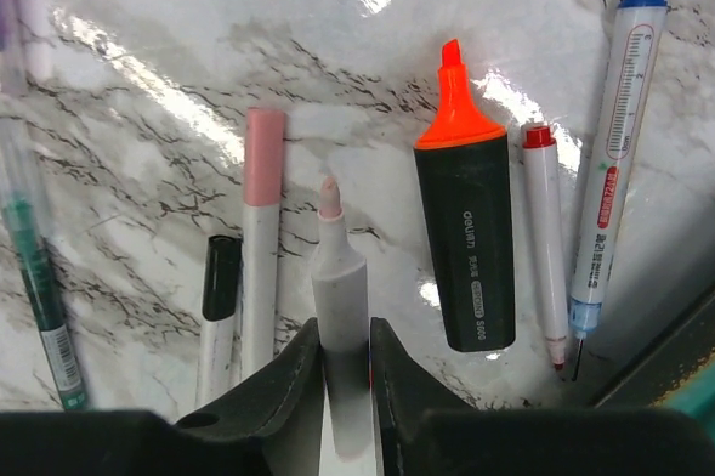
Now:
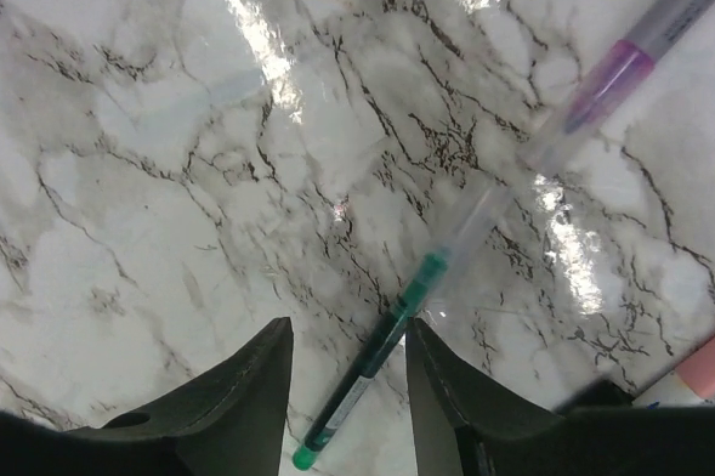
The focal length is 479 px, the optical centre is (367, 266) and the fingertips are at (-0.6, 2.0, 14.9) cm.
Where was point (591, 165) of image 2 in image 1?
[55, 65]
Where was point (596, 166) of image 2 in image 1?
[57, 64]
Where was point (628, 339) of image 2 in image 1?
[199, 190]
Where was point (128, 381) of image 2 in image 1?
out of view
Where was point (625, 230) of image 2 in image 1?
[117, 100]
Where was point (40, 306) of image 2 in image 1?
out of view
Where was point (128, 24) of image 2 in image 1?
out of view
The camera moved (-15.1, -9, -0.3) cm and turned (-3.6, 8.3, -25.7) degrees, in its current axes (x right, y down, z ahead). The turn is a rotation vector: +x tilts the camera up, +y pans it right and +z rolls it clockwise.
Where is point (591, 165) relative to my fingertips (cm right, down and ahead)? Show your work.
Match in image 1: (55, 65)
Lens distortion: small
With the camera's turn undone = (55, 65) rotated by (3.6, -8.3, 25.7) degrees = (81, -143)
Disparity in x = 81 − 591 = -510 px
Pixels from centre = 81 − 367 = -286 px
Depth = (focal length × move right − pixels from centre × move ahead) ÷ disparity = (479 × (-15.1) − (-286) × (-0.3)) ÷ (-510) = (-7232.9 − 85.8) ÷ (-510) = -7318.7 ÷ (-510) = 14.4 cm
Right of the camera = (x − centre x) × depth ÷ focal length = (591 − 367) × 14.4 ÷ 479 = 6.7 cm
Down from the camera = (y − centre y) × depth ÷ focal length = (165 − 266) × 14.4 ÷ 479 = -3.0 cm
Offset = (right, down, depth) − fingertips = (6.7, -3.0, 14.4) − (-0.6, 2.0, 14.9) = (7.3, -5.0, -0.5) cm
If I closed now, would that point be between the fingertips? no
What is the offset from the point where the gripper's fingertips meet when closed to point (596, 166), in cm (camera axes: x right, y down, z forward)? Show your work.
Match in image 1: (57, 64)
Lens distortion: small
With the camera's turn undone = (57, 64) rotated by (3.6, -8.3, 25.7) degrees = (84, -143)
Disparity in x = 84 − 596 = -512 px
Pixels from centre = 84 − 367 = -283 px
Depth = (focal length × move right − pixels from centre × move ahead) ÷ disparity = (479 × (-15.1) − (-283) × (-0.3)) ÷ (-512) = (-7232.9 − 84.9) ÷ (-512) = -7317.8 ÷ (-512) = 14.3 cm
Right of the camera = (x − centre x) × depth ÷ focal length = (596 − 367) × 14.3 ÷ 479 = 6.8 cm
Down from the camera = (y − centre y) × depth ÷ focal length = (166 − 266) × 14.3 ÷ 479 = -3.0 cm
Offset = (right, down, depth) − fingertips = (6.8, -3.0, 14.3) − (-0.6, 2.0, 14.9) = (7.4, -5.0, -0.6) cm
If I closed now, would that point be between the fingertips? no
